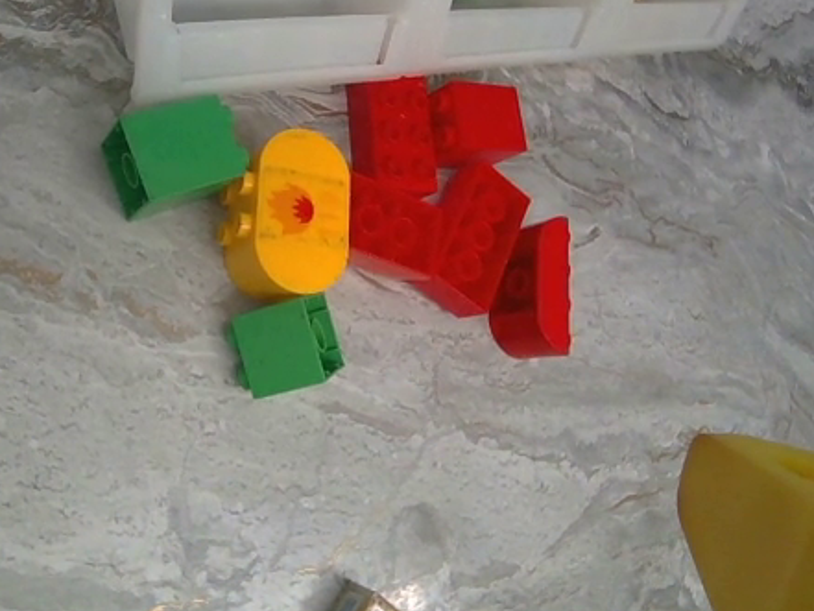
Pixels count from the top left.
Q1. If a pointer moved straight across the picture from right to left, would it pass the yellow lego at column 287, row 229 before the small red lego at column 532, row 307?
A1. No.

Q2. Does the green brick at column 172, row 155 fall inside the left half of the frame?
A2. Yes.

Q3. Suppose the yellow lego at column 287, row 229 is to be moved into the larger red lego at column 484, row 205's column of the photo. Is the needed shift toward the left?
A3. No.

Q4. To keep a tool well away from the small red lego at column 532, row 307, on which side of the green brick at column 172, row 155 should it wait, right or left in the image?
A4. Left.

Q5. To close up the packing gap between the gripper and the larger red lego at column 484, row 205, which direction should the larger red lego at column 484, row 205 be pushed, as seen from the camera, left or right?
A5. Left.

